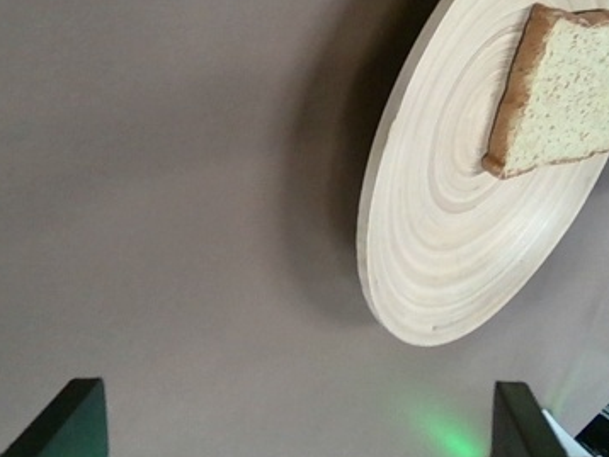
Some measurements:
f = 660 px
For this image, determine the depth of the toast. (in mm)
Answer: 420 mm
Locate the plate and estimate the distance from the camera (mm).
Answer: (455, 197), 431 mm
